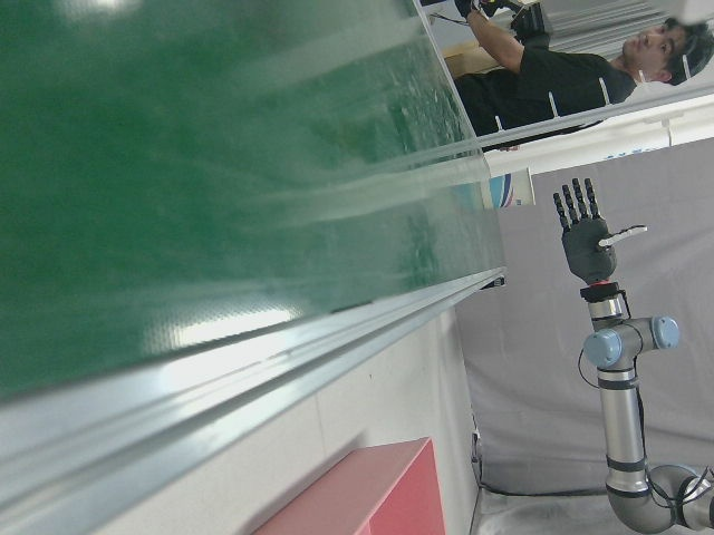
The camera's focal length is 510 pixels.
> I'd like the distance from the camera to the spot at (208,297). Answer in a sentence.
Relative to the camera, the spot at (208,297) sits at a depth of 101 mm.
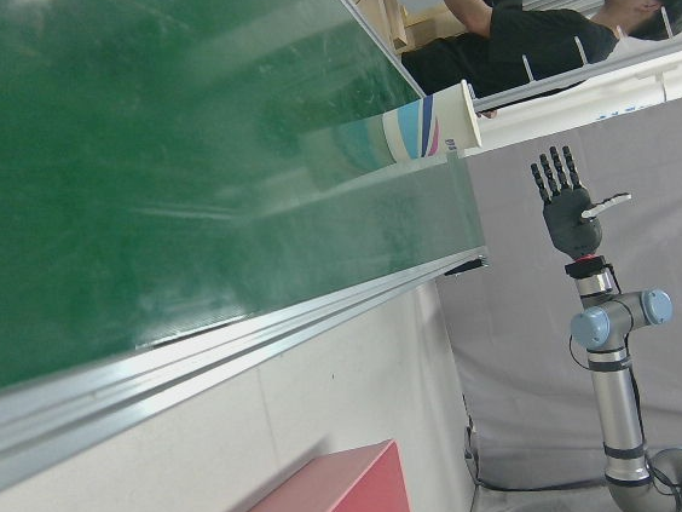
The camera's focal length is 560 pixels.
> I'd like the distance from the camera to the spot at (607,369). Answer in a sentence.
Relative to the camera, the spot at (607,369) sits at a depth of 1098 mm.
